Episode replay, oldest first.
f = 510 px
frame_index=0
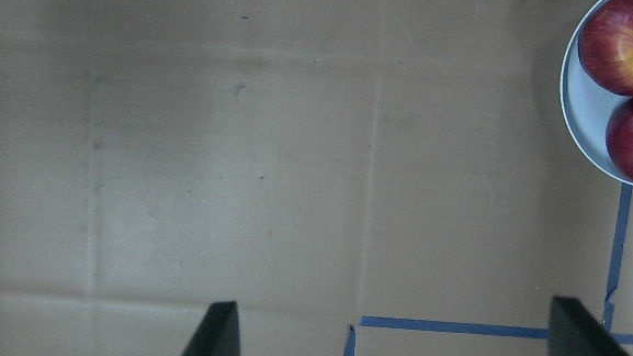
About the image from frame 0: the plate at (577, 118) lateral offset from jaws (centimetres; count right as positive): 18
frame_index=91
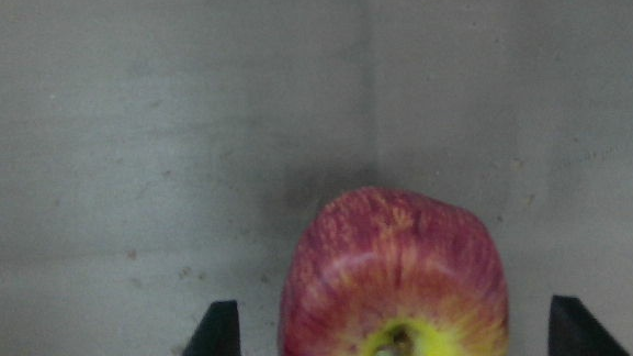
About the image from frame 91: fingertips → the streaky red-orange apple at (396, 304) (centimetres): 5
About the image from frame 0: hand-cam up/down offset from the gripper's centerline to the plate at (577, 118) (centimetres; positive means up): 4
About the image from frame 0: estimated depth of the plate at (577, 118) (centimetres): 44
